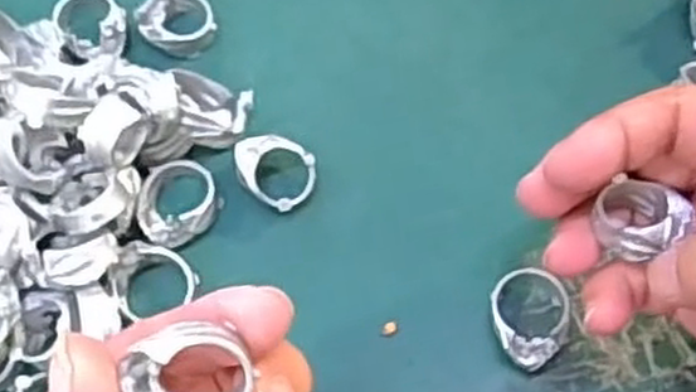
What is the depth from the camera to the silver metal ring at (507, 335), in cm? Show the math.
Opposite edges: (530, 266), (530, 373)
Actual size across the view: about 3.5 cm
Apparent size = 373 - 266 = 107 px
Focal length: about 960 px
Distance = focal length * actual size / apparent size = 960 * 3.5 / 107 = 31.4 cm
